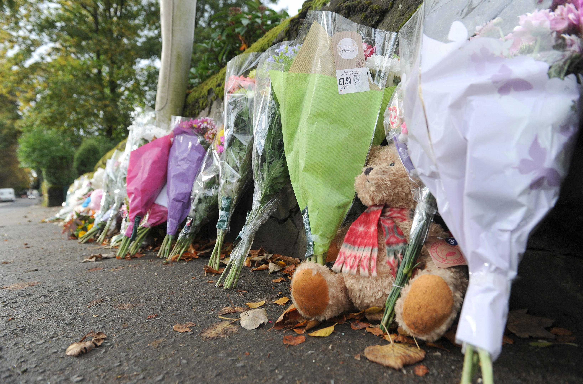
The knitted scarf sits 697 mm from the camera.
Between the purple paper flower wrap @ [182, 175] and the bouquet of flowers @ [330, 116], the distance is 610 mm.
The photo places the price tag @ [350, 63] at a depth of 769 mm.
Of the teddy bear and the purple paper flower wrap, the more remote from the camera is the purple paper flower wrap.
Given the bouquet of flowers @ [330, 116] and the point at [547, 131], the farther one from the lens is the bouquet of flowers @ [330, 116].
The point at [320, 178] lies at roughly 752 mm from the camera.
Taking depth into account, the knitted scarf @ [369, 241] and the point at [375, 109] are 261 mm apart.
